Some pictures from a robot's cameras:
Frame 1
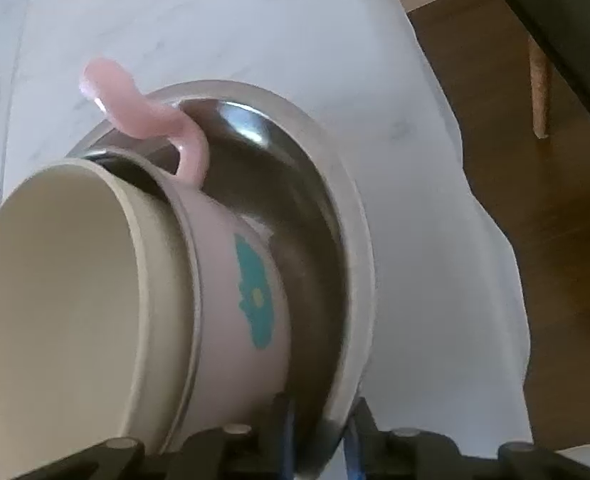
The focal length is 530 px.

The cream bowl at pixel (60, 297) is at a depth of 170 mm.
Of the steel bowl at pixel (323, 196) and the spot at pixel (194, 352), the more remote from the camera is the steel bowl at pixel (323, 196).
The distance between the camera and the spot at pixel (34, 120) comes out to 369 mm.
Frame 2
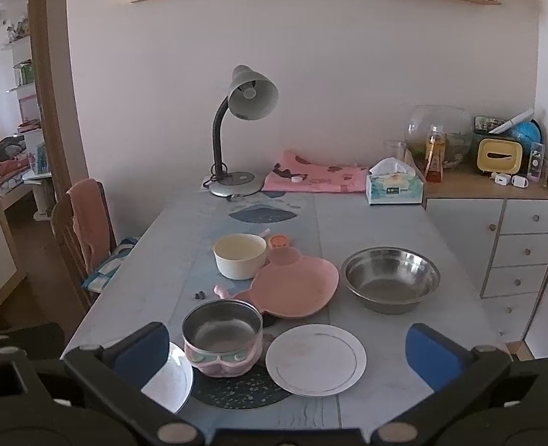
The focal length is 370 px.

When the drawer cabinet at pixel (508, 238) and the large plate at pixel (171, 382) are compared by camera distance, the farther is the drawer cabinet.
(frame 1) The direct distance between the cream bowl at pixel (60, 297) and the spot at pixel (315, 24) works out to 187 mm.
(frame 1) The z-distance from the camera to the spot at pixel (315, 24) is 264 mm.
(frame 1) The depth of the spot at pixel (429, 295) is 193 mm.
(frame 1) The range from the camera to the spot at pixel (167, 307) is 116 mm.
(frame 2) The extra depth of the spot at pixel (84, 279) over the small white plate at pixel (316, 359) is 670 mm.
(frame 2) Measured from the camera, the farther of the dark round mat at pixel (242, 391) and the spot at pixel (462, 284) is the spot at pixel (462, 284).
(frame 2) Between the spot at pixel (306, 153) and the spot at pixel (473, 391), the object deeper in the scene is the spot at pixel (306, 153).
